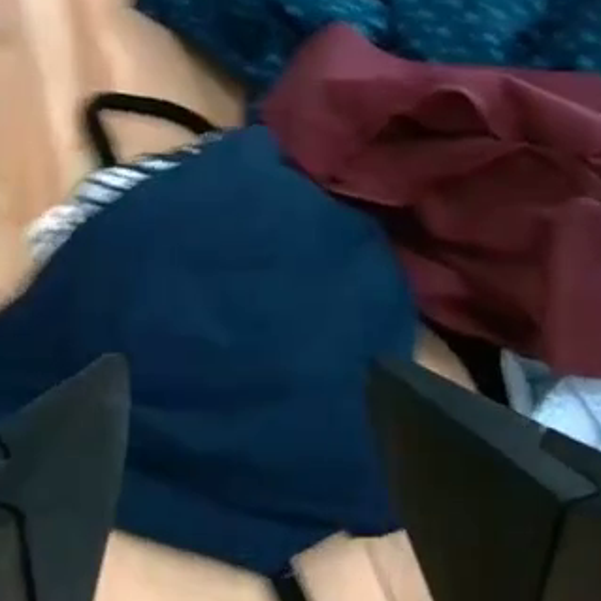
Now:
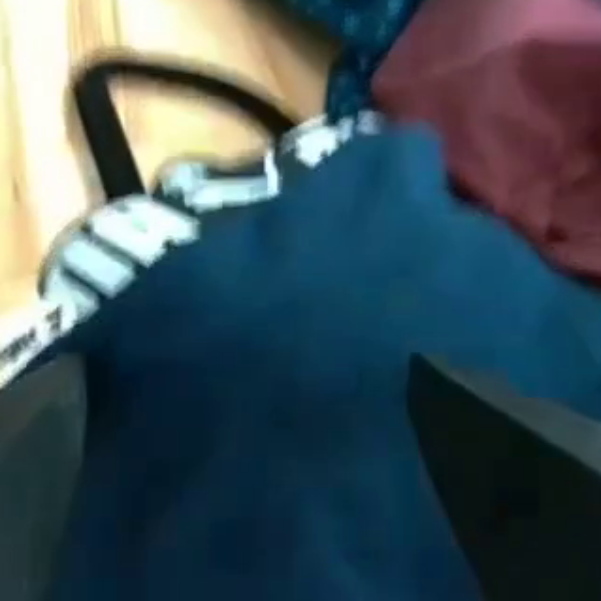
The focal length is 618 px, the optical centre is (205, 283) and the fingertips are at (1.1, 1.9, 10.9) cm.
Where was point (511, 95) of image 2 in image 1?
[317, 110]
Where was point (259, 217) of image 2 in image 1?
[169, 175]
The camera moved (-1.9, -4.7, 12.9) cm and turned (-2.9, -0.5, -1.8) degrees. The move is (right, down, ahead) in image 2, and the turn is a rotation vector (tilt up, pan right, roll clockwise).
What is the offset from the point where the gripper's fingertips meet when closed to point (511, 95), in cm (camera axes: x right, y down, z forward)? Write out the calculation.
In image 1: (317, 110)
Lens distortion: small
Without the rotation = (317, 110) rotated by (2.9, 0.5, 1.8) degrees = (330, 79)
Parallax in x = 330 - 511 = -181 px
Pixels from centre = 330 - 205 = 125 px
Depth = (focal length * move right - pixels from centre * move ahead) / parallax = (618 * (-1.9) - 125 * 12.9) / (-181) = (-1174.2 - 1612.5) / (-181) = -2786.7 / (-181) = 15.4 cm
Right of the camera = (x - centre x) * depth / focal length = (511 - 205) * 15.4 / 618 = 7.6 cm
Down from the camera = (y - centre y) * depth / focal length = (95 - 283) * 15.4 / 618 = -4.7 cm
From the fingertips = (right, down, depth) - fingertips = (7.6, -4.7, 15.4) - (1.1, 1.9, 10.9) = (6.5, -6.6, 4.5) cm
Between the fingers? no
